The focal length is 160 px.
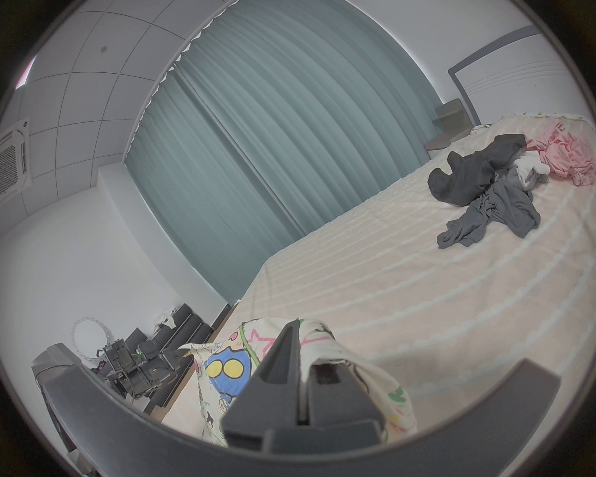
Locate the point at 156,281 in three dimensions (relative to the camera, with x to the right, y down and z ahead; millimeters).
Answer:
(-1865, 575, 1660)

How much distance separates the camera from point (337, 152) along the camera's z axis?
3.791 ft

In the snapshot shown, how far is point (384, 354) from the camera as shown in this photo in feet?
0.747

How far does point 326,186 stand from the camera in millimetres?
1286

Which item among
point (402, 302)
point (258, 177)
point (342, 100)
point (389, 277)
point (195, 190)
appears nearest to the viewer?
point (402, 302)

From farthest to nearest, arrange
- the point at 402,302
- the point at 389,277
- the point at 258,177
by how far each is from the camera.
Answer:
1. the point at 258,177
2. the point at 389,277
3. the point at 402,302

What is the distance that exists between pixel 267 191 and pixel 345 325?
50.76 inches

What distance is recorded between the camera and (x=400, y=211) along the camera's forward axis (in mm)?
590

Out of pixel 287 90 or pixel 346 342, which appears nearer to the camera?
pixel 346 342

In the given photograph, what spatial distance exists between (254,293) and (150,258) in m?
1.788

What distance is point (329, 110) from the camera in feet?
3.370

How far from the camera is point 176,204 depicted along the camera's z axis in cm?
169.1

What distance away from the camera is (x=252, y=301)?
2.669 feet

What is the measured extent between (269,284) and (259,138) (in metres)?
1.171

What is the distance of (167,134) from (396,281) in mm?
2387

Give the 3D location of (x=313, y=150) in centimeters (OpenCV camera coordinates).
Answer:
(12.6, -70.0, 118.7)

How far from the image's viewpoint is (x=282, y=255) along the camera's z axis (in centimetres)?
118.4

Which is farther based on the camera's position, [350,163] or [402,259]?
[350,163]

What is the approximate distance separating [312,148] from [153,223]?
2328 mm

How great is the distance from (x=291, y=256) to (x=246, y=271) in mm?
1089

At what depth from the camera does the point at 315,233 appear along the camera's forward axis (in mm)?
1115

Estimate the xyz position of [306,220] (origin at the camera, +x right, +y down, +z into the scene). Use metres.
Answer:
(0.081, -0.165, 1.446)

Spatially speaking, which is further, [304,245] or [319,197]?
[319,197]
